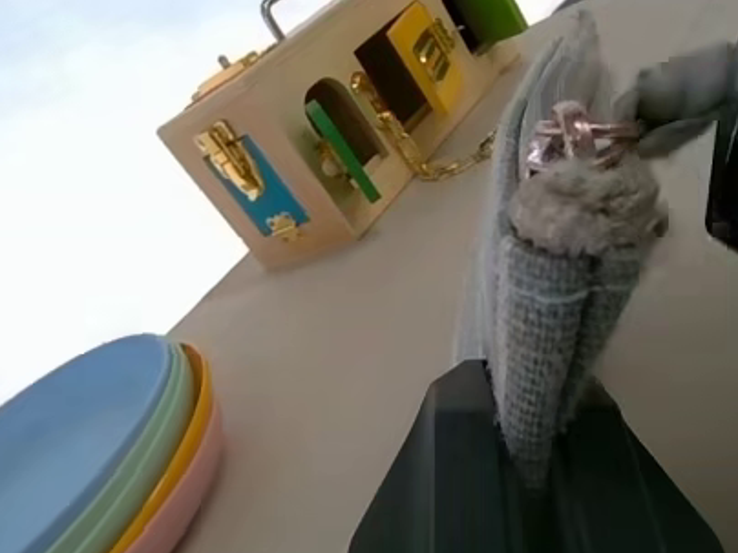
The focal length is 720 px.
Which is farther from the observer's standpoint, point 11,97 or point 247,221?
point 11,97

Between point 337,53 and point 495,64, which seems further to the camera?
point 495,64

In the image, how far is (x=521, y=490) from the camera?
0.218 feet

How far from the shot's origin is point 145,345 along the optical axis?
37.6 cm

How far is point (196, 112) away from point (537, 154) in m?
0.46

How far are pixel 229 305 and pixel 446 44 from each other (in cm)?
26.2

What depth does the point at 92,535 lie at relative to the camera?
26.2 cm

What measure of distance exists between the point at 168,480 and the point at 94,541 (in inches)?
1.33

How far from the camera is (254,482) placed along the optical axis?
0.30 metres

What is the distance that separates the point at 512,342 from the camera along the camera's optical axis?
65 mm

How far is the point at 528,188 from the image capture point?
0.211ft

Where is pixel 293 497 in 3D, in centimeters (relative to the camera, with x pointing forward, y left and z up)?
(27.6, 2.9, -8.5)

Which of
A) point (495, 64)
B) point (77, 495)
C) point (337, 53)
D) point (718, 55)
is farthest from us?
point (495, 64)

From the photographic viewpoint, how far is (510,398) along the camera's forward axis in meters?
0.07

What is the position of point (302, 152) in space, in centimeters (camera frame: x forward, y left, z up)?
(47.3, 4.1, 7.8)

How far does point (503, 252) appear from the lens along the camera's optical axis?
6.4 cm

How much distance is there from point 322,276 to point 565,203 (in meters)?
0.42

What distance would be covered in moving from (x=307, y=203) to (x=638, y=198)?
1.459ft

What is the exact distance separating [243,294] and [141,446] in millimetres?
278

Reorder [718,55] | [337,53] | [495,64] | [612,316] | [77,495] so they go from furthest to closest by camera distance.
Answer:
1. [495,64]
2. [337,53]
3. [77,495]
4. [718,55]
5. [612,316]

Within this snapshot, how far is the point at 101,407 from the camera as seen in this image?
383mm

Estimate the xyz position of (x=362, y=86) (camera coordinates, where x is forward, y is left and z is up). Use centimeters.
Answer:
(51.3, 0.3, 13.1)

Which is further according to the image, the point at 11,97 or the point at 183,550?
the point at 11,97
